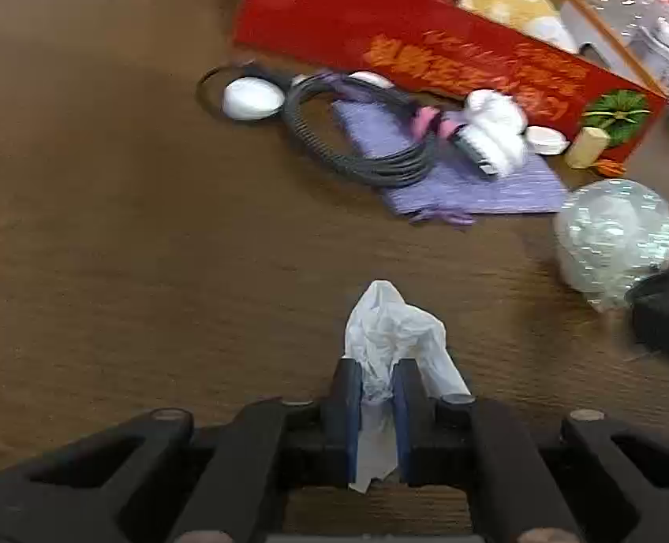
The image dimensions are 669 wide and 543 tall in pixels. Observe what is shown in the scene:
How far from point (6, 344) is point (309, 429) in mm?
128

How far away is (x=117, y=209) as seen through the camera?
230 mm

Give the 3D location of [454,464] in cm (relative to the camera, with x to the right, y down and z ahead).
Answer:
(1.9, 3.2, 9.3)

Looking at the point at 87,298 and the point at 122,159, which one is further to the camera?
the point at 122,159

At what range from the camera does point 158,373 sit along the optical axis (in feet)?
0.619

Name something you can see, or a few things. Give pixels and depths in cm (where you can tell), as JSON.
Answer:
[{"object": "yellow plush", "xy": [502, 1], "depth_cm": 49.3}, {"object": "red cardboard box", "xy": [353, 17], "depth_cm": 33.9}, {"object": "clear crinkled ball", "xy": [613, 238]}, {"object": "white plush toy", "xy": [495, 132], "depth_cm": 31.1}, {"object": "white round puck", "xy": [252, 98], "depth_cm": 29.7}, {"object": "crumpled white plastic wrapper", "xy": [396, 329], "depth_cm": 15.3}]

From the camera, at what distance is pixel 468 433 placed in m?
0.095

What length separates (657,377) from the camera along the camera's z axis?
0.270 m

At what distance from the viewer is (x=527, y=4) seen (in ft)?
1.623

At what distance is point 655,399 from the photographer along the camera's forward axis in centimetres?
25.8

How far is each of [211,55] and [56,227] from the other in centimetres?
16.9

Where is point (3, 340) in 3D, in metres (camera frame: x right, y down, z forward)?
(-0.111, 0.025, 0.175)

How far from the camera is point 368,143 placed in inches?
12.21

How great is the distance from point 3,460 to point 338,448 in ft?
0.387

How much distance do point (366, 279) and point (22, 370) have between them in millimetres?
143

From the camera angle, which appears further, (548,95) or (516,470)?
(548,95)

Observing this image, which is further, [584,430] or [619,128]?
[619,128]

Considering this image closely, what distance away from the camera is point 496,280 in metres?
0.279
